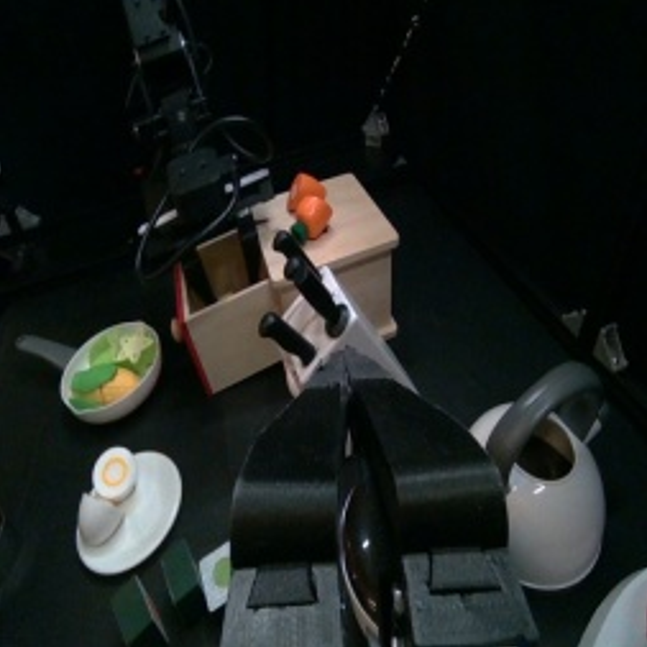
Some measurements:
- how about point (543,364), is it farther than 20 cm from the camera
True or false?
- True.
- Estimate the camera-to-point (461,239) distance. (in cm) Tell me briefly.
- That's 70.1 cm.
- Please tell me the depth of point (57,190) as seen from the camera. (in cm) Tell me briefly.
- The depth is 87.3 cm.
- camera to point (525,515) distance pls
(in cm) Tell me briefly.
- Looks like 31.8 cm.
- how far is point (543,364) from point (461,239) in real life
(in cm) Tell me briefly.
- approx 25.6 cm
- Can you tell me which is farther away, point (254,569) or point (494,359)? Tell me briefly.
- Probably point (494,359).
